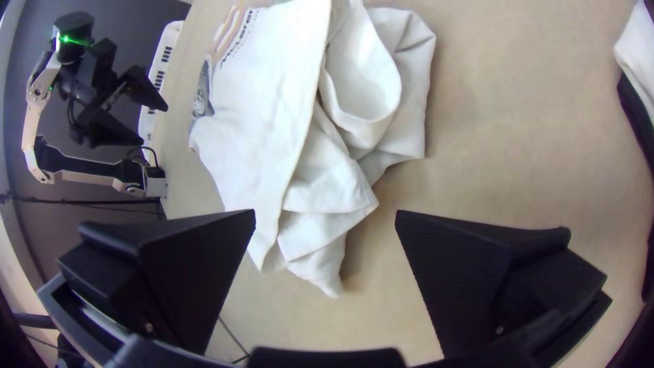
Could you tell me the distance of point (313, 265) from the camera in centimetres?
16.2

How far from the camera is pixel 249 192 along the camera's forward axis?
0.612 ft

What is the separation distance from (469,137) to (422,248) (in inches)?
3.57

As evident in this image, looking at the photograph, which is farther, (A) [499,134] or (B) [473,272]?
(A) [499,134]

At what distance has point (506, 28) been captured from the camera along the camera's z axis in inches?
4.39

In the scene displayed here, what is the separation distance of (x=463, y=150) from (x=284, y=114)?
0.124m

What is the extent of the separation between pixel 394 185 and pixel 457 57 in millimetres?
105

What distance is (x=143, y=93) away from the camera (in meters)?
0.254

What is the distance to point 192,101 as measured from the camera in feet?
1.314

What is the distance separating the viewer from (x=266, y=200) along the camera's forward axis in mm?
168

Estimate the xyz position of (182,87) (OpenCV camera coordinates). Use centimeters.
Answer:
(-34.2, -16.1, 45.7)

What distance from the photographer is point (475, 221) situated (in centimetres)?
12.8

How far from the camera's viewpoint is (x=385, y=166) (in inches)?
6.43

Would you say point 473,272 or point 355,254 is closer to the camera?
point 473,272

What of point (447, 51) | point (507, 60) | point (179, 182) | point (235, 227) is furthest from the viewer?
point (179, 182)

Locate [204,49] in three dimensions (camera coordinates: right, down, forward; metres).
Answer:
(-0.253, -0.219, 0.395)

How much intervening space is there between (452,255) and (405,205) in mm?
99
